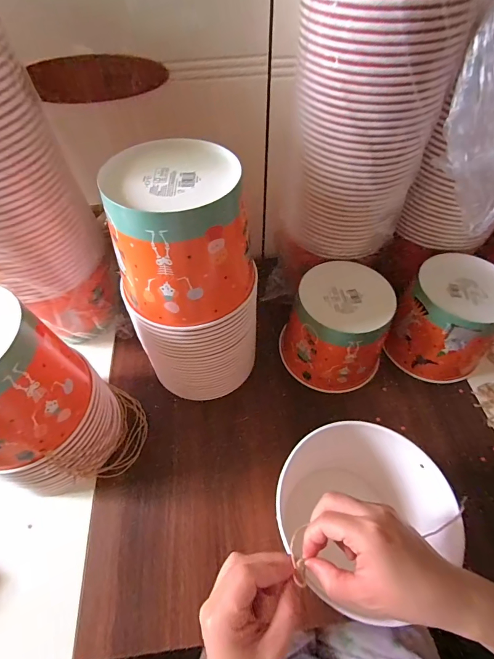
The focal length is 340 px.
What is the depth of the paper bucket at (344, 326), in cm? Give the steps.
Edges: (356, 263), (316, 391)
Physical size ≈ 19.8 cm
Size in pixels = √((356 - 316)² + (391 - 263)²) = 134 px
Depth = focal length · physical size / size in pixels = 340 · 19.8 / 134 = 50.2 cm
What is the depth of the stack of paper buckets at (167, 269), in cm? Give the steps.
Edges: (160, 139), (218, 398)
Physical size ≈ 33.3 cm
Size in pixels = √((218 - 160)² + (398 - 139)²) = 265 px
Depth = focal length · physical size / size in pixels = 340 · 33.3 / 265 = 42.7 cm
